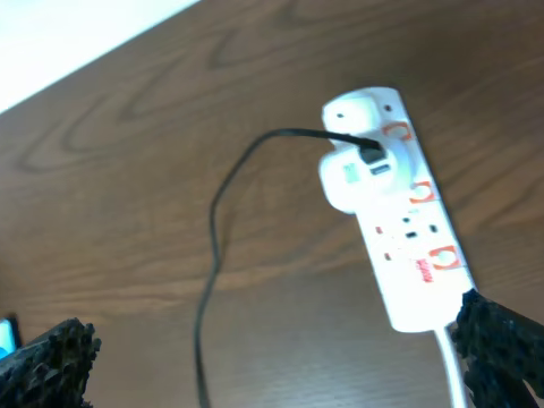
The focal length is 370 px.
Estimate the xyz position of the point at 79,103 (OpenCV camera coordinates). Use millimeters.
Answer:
(-267, -140, 499)

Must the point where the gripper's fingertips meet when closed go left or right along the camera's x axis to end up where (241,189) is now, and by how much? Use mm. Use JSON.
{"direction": "left", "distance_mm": 28}

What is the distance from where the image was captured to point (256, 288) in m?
0.362

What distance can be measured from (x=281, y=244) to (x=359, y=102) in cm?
14.9

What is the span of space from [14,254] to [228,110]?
365mm

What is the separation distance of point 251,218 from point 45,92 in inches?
15.51

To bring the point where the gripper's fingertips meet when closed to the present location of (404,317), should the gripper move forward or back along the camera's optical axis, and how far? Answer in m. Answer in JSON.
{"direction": "forward", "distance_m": 0.194}

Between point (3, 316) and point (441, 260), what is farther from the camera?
point (3, 316)

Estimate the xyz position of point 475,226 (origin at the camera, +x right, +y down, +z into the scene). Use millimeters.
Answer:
(166, 18, 305)

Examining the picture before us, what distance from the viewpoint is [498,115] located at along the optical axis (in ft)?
1.028

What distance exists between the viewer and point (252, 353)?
1.155 feet

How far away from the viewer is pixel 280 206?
0.368 meters

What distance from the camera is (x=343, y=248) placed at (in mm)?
339

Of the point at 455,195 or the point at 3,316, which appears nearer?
the point at 455,195

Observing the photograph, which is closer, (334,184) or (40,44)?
(334,184)

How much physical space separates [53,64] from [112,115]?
0.426 feet

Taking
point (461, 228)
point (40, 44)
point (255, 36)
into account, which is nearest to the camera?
point (461, 228)

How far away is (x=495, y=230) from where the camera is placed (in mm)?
299

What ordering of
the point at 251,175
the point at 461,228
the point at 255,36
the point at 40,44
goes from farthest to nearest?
1. the point at 40,44
2. the point at 255,36
3. the point at 251,175
4. the point at 461,228

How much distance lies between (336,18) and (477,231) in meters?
0.250

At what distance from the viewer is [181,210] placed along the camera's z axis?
40.8cm

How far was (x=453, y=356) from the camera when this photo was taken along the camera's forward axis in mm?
293

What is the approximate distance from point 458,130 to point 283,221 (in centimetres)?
17.5

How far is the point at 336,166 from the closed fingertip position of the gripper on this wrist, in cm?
22.0

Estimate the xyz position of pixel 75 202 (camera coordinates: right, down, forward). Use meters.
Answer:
(-0.256, -0.002, 0.469)

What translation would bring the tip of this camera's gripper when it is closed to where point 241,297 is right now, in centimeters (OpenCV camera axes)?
(-2.6, 5.8, 27.1)

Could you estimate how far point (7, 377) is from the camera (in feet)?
0.212
